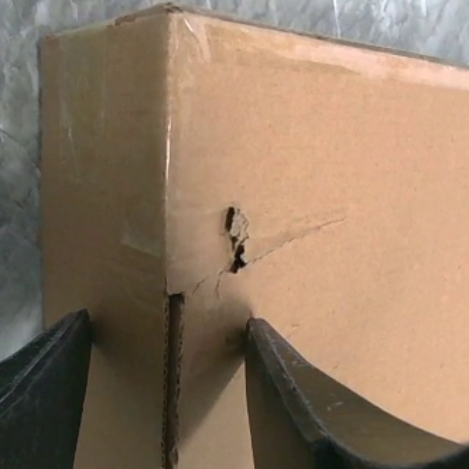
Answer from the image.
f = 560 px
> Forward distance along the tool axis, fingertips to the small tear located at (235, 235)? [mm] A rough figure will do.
11 millimetres
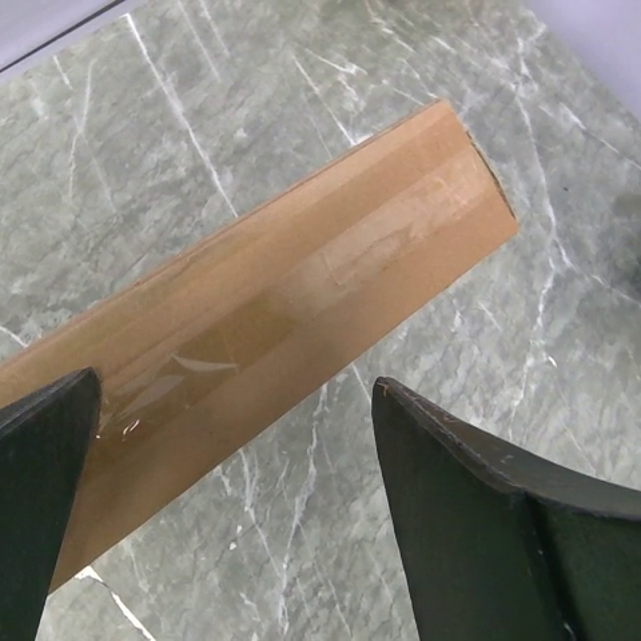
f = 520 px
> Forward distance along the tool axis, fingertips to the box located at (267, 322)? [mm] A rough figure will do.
24 millimetres
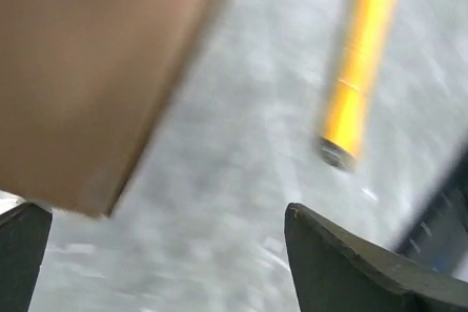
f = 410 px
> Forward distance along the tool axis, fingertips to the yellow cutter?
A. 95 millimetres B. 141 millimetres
B
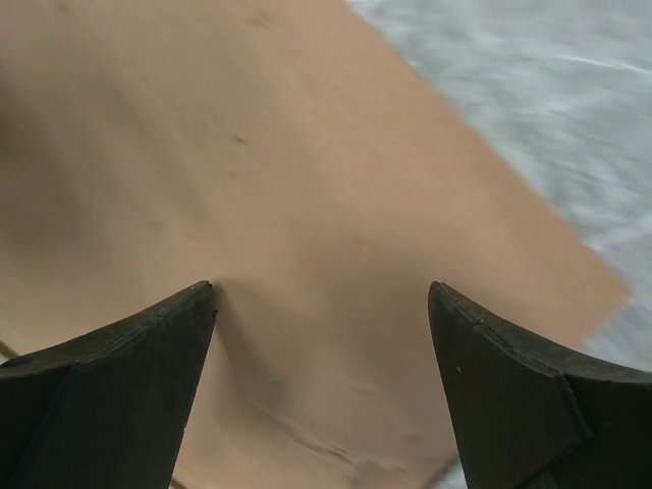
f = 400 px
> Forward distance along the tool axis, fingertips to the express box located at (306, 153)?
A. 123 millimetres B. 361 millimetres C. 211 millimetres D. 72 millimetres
D
